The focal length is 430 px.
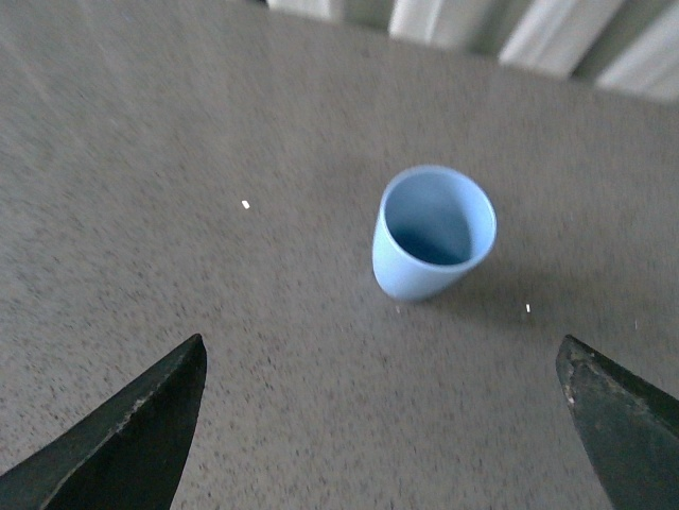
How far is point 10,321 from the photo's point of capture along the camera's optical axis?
1.080 feet

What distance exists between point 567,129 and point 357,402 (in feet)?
1.273

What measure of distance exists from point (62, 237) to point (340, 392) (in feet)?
0.893

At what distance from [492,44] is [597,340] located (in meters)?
0.374

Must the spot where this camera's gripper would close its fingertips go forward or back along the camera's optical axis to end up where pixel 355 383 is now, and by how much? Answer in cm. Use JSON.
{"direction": "forward", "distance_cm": 23.2}

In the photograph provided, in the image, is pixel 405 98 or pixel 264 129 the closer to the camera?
pixel 264 129

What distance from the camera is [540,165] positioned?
17.76 inches

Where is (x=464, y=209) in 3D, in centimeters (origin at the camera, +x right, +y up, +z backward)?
(9.1, 3.8, -31.0)

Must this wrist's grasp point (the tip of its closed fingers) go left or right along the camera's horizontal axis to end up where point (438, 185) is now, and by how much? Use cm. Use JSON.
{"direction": "right", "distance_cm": 6.3}

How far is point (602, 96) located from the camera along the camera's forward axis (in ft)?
1.672

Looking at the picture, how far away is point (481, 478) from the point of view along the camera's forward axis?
31.3 cm

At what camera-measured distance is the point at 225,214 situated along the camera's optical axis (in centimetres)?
38.7

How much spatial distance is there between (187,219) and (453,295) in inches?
9.76

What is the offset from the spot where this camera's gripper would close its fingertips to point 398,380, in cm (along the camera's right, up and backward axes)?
(3.8, -7.4, -23.6)

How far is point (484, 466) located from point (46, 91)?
0.539m

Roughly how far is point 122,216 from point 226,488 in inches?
9.62

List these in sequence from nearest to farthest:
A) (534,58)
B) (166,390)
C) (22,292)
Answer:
(166,390) < (22,292) < (534,58)

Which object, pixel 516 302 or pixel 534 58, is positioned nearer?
pixel 516 302

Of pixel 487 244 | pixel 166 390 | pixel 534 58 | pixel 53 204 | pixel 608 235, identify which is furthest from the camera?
pixel 534 58

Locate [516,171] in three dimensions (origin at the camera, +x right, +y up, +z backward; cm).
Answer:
(18.6, 9.4, -44.4)

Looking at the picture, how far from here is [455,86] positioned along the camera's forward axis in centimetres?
49.1

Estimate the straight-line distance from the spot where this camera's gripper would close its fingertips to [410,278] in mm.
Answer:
189

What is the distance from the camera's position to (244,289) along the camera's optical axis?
358 millimetres

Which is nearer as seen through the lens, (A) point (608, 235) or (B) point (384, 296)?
(B) point (384, 296)

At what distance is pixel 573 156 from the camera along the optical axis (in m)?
0.462

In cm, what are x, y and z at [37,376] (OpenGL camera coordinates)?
(-22.6, -8.6, -31.4)

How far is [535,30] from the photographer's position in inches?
18.29
